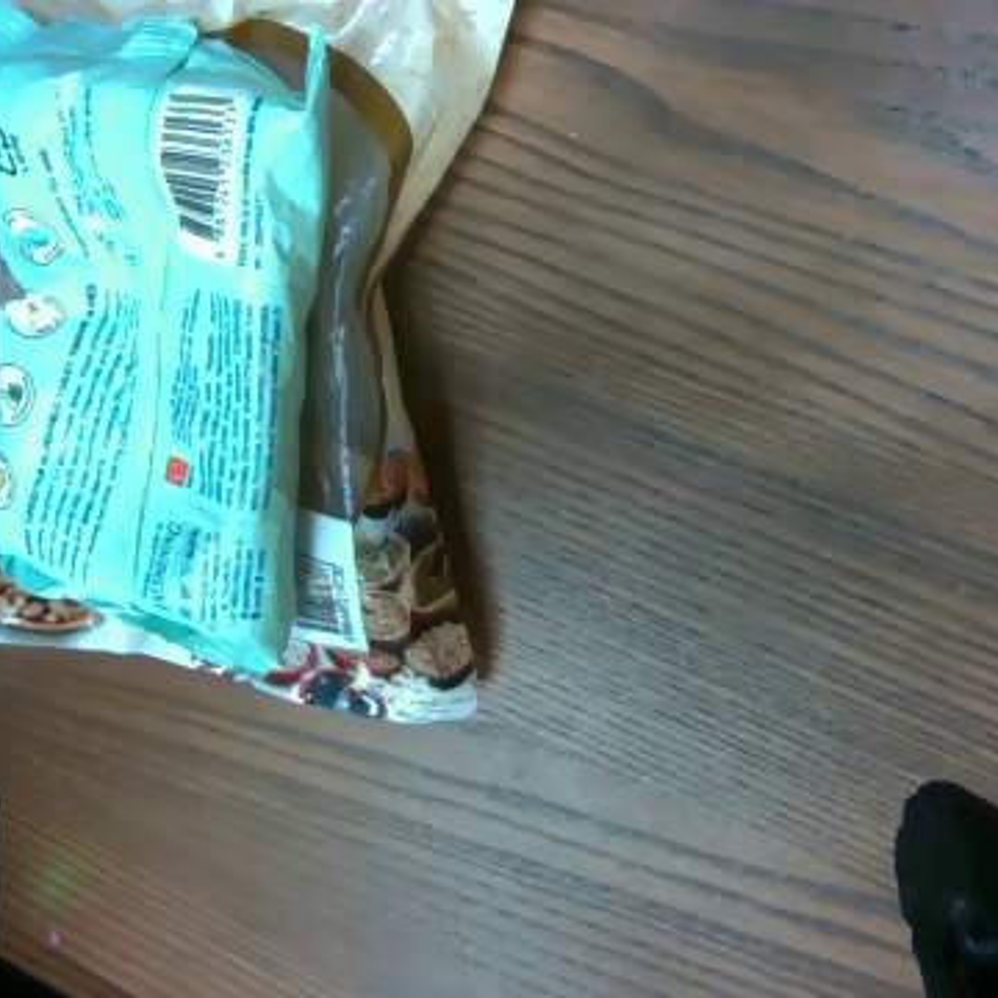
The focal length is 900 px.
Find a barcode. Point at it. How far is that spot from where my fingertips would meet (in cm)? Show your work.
Where the fingertips would meet: pixel (466, 825), depth ~ 9.5 cm
Barcode: pixel (203, 115), depth ~ 15.0 cm
Ahead = object depth - fingertip depth = 15.0 - 9.5 = 5.5 cm
Right of the fingertips ~ -4.4 cm
Down from the fingertips ~ -9.8 cm
Total distance = sqrt(ahead**2 + right**2 + down**2) = sqrt(5.5**2 + (-4.4)**2 + (-9.8)**2) = 12.1 cm
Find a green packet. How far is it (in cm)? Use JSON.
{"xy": [148, 142], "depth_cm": 15.5}
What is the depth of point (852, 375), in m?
0.184
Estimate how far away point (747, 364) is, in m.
0.190
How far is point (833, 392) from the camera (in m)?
0.186
